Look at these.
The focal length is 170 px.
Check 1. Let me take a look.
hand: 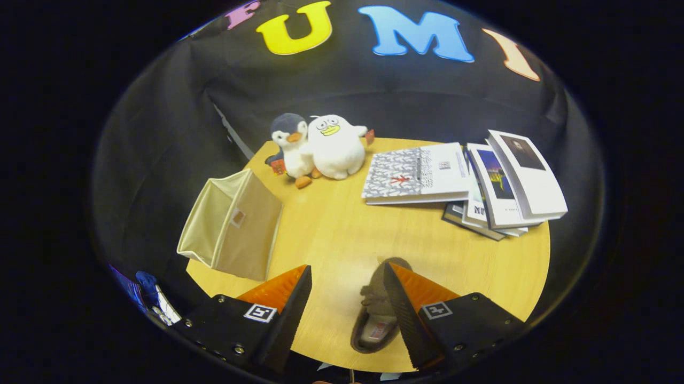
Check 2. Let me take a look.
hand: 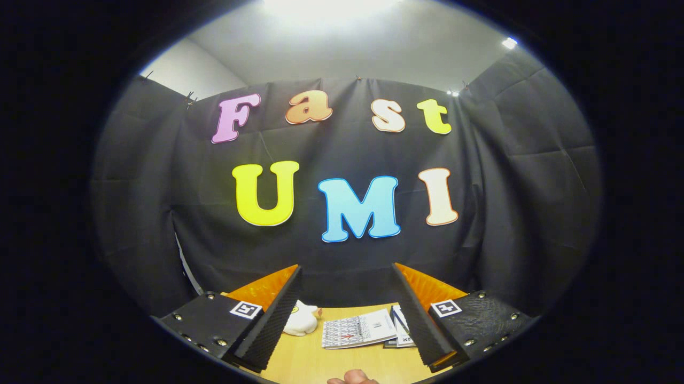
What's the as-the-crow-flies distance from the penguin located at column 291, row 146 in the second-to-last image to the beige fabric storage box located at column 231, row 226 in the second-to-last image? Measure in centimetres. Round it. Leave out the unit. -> 27
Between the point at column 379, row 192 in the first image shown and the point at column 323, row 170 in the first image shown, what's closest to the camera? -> point at column 379, row 192 in the first image shown
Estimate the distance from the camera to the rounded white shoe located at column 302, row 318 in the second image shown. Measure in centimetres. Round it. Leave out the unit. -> 43
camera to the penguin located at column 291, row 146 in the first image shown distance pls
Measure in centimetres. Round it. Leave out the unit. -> 42
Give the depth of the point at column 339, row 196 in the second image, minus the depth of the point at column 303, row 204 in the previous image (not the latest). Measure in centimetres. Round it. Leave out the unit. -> 23
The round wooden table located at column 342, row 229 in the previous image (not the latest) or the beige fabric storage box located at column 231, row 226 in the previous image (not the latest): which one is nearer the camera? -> beige fabric storage box
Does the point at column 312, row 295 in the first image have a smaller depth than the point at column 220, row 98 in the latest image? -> Yes.
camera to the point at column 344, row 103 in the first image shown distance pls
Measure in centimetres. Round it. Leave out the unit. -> 56
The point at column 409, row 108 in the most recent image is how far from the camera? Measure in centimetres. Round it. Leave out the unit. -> 76
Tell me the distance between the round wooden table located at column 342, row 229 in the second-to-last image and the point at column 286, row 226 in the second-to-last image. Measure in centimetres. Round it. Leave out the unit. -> 16
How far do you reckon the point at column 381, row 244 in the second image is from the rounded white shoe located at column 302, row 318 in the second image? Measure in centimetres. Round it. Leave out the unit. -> 46
